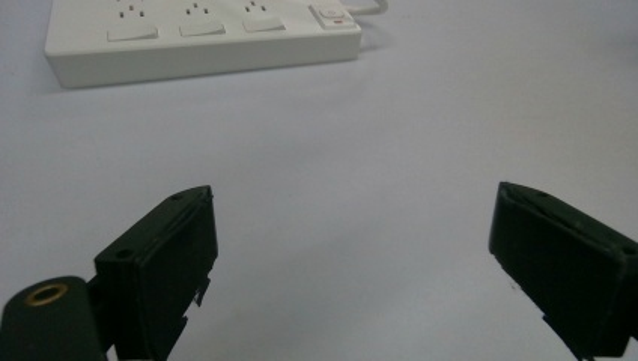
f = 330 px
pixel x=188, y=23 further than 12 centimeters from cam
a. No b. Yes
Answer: b. Yes
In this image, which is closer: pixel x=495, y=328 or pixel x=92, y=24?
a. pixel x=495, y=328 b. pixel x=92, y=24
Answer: a. pixel x=495, y=328
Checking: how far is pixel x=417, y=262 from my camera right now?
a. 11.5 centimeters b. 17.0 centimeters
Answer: b. 17.0 centimeters
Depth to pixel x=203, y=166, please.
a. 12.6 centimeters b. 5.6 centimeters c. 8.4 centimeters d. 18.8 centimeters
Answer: d. 18.8 centimeters
